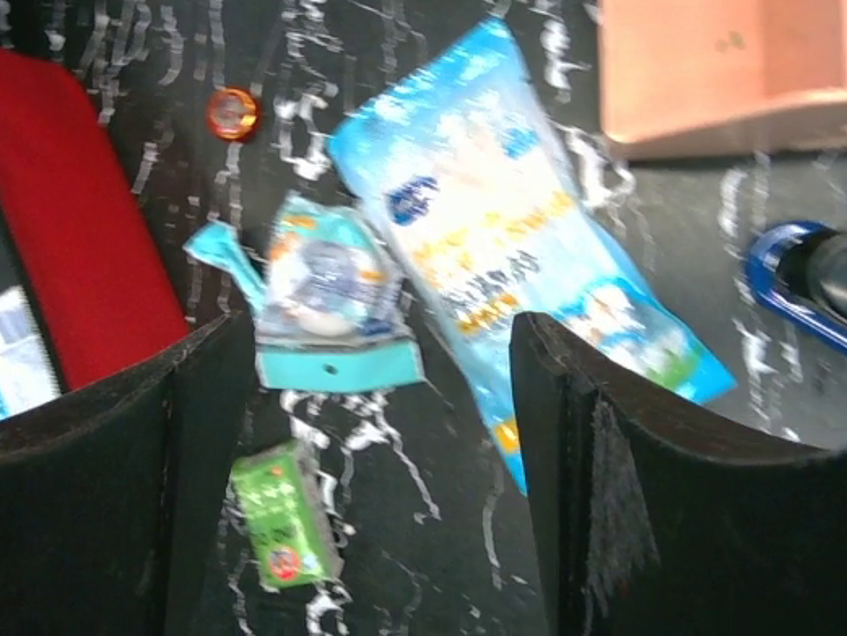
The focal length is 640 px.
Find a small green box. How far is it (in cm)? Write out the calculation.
Position in the image: (286, 514)
Edges: (266, 451), (303, 584)
Size in the image = √((303 - 266)² + (584 - 451)²) = 138 px
True size ≈ 5.9 cm
Depth = focal length · true size / size in the image = 640 · 5.9 / 138 = 27.4 cm
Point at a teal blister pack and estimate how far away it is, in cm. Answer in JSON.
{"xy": [327, 285], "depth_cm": 28.1}
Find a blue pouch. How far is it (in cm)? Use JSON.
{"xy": [504, 246], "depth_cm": 26.1}
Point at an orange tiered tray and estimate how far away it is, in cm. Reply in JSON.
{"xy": [724, 2], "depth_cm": 25.0}
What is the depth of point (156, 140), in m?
0.325
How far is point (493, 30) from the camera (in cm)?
26.6
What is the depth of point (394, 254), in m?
0.279
